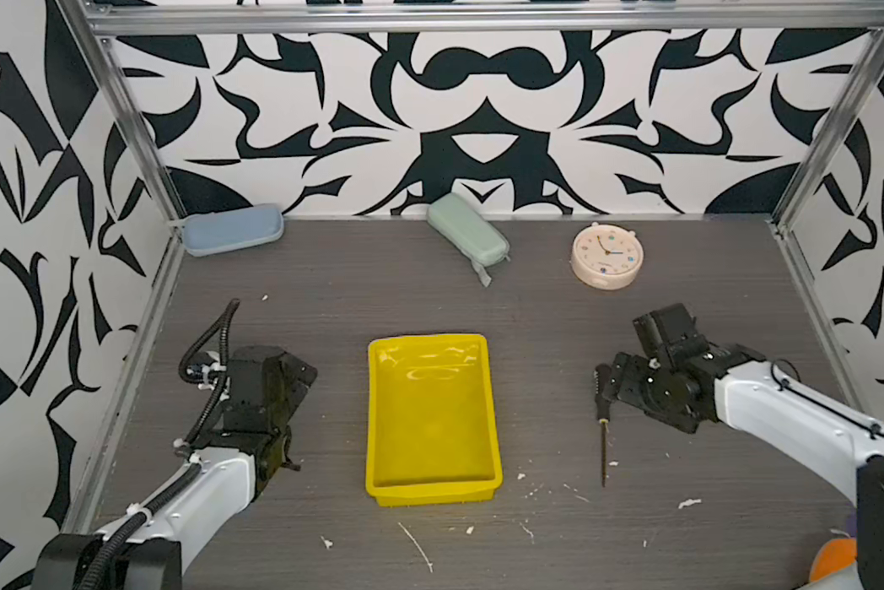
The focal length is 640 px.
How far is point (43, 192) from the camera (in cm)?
87.9
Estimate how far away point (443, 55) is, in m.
1.026
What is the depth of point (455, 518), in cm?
87.6
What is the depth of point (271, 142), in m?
1.157
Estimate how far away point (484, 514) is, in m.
0.877
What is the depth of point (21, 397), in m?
0.846
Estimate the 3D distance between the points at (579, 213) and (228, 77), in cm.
68.9
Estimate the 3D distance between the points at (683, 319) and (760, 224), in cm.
63.2
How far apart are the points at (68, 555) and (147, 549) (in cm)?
5.4
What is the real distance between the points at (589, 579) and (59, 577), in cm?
71.7
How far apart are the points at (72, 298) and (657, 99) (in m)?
0.986
